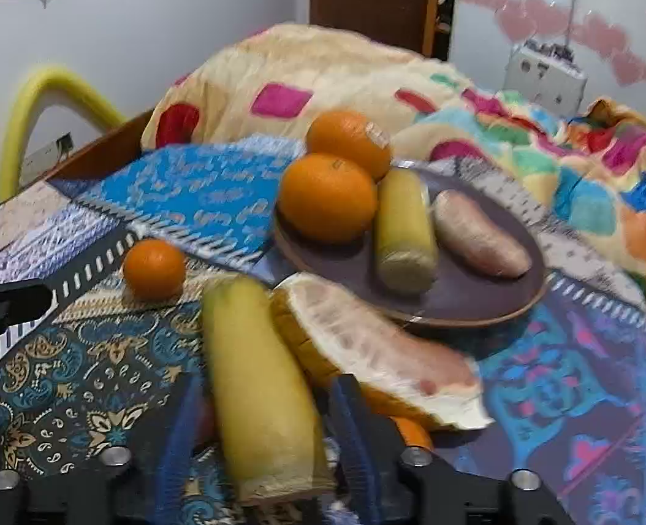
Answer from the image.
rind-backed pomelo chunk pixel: <370, 352>
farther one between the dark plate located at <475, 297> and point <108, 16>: point <108, 16>
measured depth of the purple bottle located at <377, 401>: purple bottle not visible
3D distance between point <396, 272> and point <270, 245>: 0.090m
